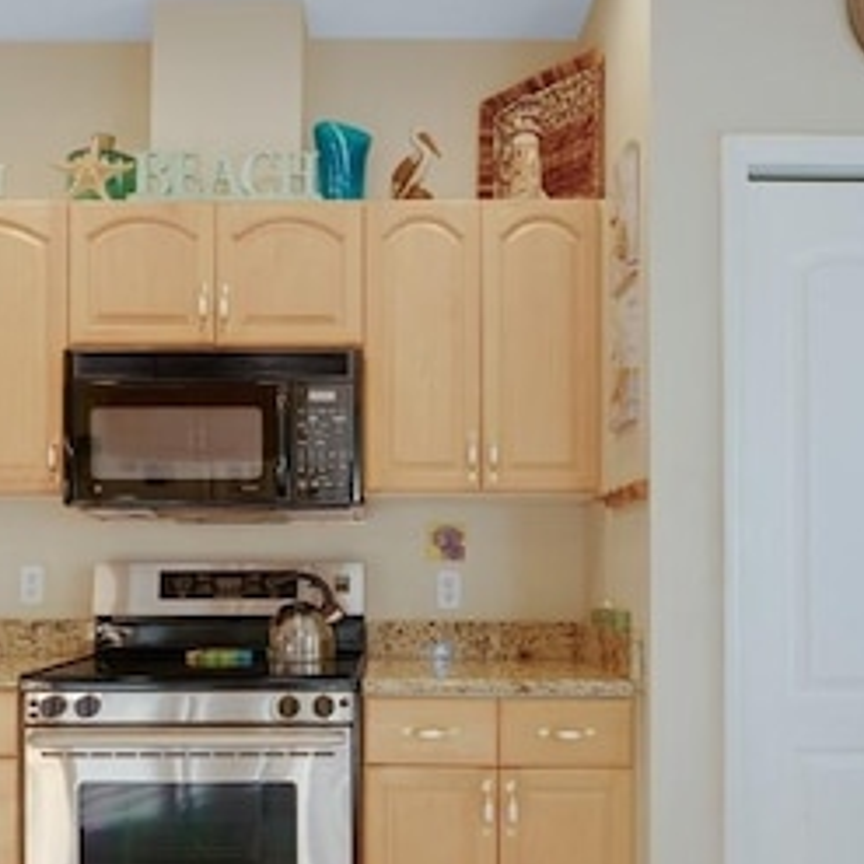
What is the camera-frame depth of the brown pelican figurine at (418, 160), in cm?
287.7
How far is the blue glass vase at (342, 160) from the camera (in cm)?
286.5
